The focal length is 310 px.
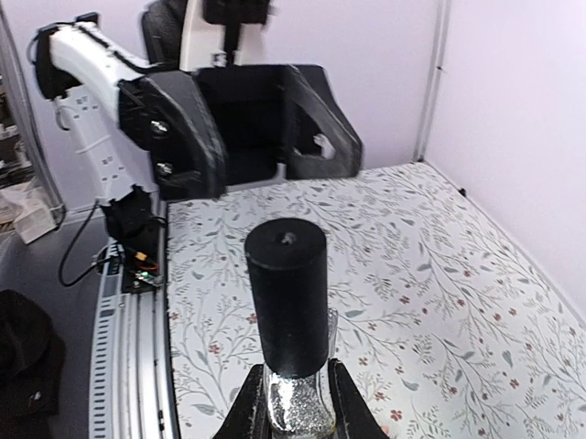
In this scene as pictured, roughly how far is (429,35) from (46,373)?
1.08 metres

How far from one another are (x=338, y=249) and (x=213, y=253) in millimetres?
234

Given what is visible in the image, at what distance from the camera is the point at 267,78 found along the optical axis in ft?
0.51

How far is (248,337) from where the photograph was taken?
43.6cm

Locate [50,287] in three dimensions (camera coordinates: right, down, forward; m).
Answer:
(-0.486, 0.140, 0.481)

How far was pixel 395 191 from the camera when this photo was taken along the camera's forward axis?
72.5 centimetres

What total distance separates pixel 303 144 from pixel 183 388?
375mm

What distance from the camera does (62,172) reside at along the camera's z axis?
1.994 feet

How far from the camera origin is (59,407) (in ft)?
1.01

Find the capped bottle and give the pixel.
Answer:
(288, 303)

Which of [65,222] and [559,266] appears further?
[65,222]

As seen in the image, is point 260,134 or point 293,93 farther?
point 260,134

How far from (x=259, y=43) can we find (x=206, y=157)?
10.3 cm

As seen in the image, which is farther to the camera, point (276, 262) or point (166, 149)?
point (166, 149)

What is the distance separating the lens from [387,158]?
34.40 inches

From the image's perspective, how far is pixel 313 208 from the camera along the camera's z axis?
673mm

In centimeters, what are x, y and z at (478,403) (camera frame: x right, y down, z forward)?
(25.9, 26.2, 33.2)

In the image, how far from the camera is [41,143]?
547 mm
